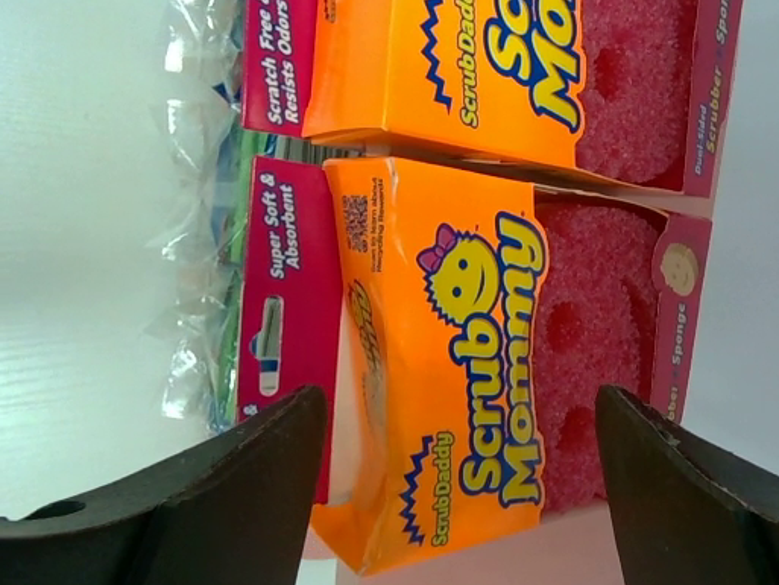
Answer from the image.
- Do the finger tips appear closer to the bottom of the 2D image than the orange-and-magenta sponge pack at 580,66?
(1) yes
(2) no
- 1
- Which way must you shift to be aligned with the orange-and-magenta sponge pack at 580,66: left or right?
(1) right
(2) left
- 1
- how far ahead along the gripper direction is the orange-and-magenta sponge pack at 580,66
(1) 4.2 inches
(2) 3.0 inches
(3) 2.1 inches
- 2
